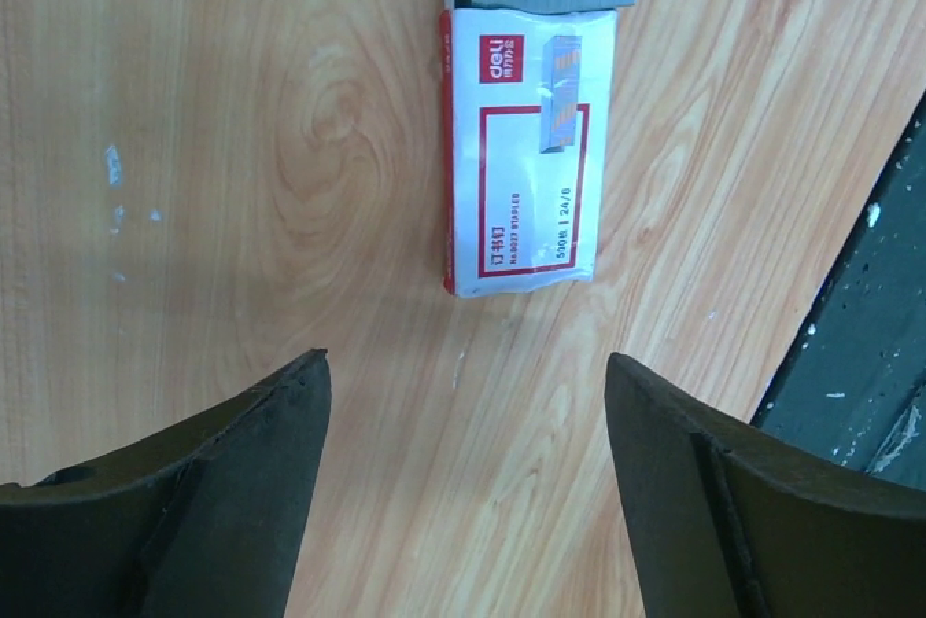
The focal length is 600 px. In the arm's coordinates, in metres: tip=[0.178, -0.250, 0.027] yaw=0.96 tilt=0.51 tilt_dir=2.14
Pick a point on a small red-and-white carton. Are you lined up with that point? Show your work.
Small red-and-white carton: pixel (527, 62)
Where the gripper would land: (449, 323)
Offset right in the picture ≈ 0.015 m
Offset up in the picture ≈ 0.071 m
Picture right, in the arm's axes = (cos(yaw), sin(yaw)) = (cos(0.96), sin(0.96)) = (0.574, 0.819)
Picture up, in the arm's axes = (-sin(yaw), cos(yaw)) = (-0.819, 0.574)
Move = offset right × picture right + offset up × picture up = 0.015 × (0.574, 0.819) + 0.071 × (-0.819, 0.574) = (-0.050, 0.053) m
Goal = tip + move = (0.178, -0.250) + (-0.050, 0.053) = (0.128, -0.197) m
Distance to move = √((-0.050)² + 0.053²) = 0.073 m
Lined up (within 0.02 m)? 0.073 ≥ 0.02, so no
